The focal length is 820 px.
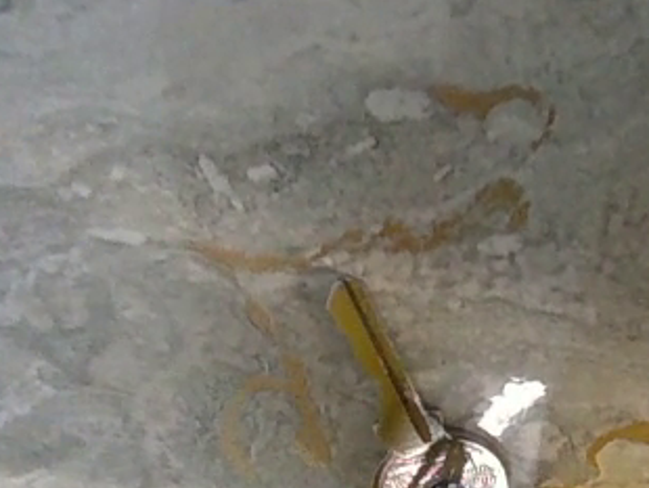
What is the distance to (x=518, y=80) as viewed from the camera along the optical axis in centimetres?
7.4

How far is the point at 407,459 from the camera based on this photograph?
9.5 centimetres

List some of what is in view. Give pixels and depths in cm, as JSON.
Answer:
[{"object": "slim yellowish key", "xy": [379, 359], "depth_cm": 9.0}]

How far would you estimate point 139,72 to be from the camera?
0.08m

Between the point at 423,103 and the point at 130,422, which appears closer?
the point at 423,103

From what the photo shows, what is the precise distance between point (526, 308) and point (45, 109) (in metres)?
0.05

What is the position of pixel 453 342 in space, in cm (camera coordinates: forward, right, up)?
(8.7, 1.4, -1.1)

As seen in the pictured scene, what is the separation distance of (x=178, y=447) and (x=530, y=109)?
0.06 metres

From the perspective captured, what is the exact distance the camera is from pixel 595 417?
87mm

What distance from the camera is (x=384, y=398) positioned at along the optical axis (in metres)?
0.09

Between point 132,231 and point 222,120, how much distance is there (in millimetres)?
17

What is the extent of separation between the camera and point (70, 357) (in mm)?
101

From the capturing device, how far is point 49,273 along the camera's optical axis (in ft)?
0.32

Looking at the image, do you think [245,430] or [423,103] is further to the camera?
[245,430]

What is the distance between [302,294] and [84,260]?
25 millimetres

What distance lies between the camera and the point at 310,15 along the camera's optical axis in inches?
3.01

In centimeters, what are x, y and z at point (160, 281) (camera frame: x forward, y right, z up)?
(9.3, -1.8, -0.4)
